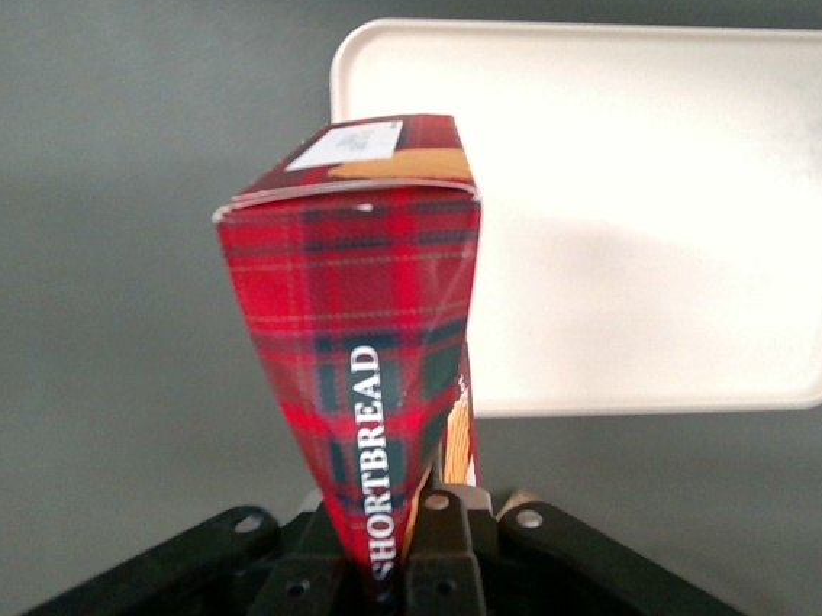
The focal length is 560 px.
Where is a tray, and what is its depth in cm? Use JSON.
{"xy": [685, 181], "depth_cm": 38.2}
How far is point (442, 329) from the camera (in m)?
0.083
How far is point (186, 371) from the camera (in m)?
0.399
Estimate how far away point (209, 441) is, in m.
0.414
